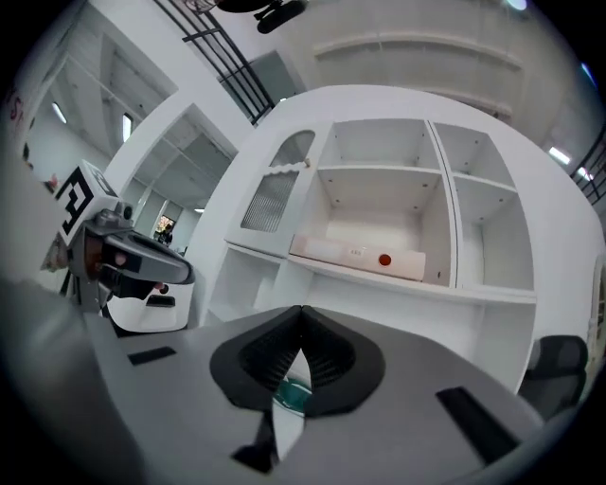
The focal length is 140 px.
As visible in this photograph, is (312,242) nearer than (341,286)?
Yes

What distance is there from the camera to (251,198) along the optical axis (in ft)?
1.679

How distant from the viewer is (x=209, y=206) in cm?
114.1

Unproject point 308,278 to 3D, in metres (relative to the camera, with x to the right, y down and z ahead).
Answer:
(0.012, 0.139, 0.518)

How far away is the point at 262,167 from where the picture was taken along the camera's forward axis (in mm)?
560

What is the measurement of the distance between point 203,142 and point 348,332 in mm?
2205

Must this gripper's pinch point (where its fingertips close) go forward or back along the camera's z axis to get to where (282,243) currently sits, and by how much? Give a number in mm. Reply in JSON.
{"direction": "forward", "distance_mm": 276}

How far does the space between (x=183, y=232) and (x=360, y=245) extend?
18.281ft

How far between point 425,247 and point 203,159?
8.450ft

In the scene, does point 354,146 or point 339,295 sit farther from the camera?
point 354,146

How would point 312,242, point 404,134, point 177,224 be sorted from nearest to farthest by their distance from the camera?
point 312,242, point 404,134, point 177,224

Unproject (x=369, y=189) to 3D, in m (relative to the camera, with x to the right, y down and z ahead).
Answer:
(0.221, -0.173, 0.451)

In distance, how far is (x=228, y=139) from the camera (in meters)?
1.240

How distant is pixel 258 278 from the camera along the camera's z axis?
2.111 feet

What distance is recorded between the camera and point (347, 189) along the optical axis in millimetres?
494

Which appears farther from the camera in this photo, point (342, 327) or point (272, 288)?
point (272, 288)

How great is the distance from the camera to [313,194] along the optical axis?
448 mm

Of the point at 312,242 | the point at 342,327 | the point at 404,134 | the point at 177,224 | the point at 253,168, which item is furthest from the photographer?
the point at 177,224

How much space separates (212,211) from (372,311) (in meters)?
1.303

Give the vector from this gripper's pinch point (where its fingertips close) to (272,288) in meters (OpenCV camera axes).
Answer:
(-0.141, 0.163, 0.512)

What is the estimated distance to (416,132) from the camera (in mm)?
402

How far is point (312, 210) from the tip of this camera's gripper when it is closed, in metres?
0.387

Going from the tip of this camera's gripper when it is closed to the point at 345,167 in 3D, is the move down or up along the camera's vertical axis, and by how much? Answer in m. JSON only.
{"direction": "up", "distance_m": 0.279}

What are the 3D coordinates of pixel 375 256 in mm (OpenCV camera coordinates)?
(149, 33, 284)

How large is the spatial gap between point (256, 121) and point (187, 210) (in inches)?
168.35

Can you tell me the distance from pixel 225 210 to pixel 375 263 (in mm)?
1068

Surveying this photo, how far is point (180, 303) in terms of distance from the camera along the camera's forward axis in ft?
1.972
